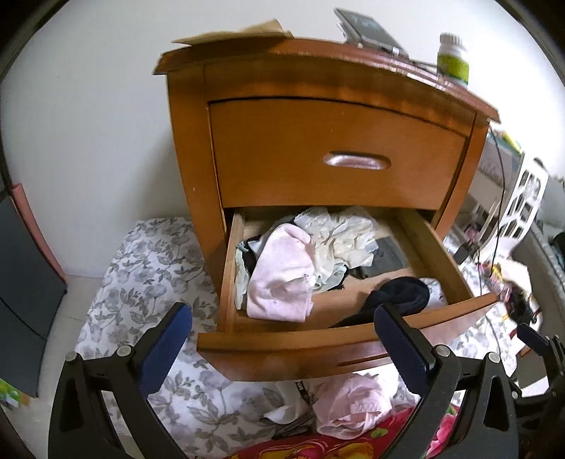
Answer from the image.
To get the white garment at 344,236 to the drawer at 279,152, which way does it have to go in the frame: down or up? Up.
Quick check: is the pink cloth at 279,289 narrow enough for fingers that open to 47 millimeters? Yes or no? No.
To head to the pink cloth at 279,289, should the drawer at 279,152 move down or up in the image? Down.
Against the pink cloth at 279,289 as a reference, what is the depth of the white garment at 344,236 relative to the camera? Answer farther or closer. Farther.
